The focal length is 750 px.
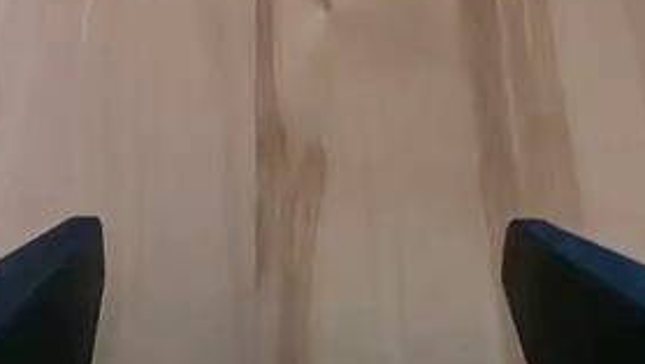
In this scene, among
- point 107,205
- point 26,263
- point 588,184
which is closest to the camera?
point 26,263

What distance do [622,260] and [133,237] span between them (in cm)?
7.3

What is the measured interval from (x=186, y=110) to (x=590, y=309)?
0.08m

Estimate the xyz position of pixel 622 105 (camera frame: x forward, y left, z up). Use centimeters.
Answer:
(17.9, -6.7, 1.8)

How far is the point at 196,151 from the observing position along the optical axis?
0.439 ft

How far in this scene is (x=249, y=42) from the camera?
14.6 centimetres

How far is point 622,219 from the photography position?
0.545 feet

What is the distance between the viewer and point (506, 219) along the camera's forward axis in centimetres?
15.5

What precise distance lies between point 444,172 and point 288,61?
0.124 ft

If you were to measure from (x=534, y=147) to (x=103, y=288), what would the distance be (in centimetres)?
9.7

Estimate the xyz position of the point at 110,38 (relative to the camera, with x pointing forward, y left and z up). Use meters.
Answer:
(0.135, 0.040, 0.027)

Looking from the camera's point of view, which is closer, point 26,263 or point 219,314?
point 26,263

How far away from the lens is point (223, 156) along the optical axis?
0.14 m

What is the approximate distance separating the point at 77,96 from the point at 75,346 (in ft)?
0.17

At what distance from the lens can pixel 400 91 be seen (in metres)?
0.16

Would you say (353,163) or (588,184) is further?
(588,184)

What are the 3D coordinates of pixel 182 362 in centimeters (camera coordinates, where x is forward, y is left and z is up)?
(12.0, 2.3, -2.9)

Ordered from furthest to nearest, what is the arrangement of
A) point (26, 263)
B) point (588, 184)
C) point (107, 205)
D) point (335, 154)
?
point (588, 184) → point (335, 154) → point (107, 205) → point (26, 263)

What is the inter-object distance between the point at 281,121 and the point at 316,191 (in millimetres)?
15

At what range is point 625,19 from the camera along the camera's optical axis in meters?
0.19

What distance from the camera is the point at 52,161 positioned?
0.403 feet

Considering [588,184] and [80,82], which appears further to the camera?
[588,184]

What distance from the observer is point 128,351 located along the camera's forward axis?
118 mm
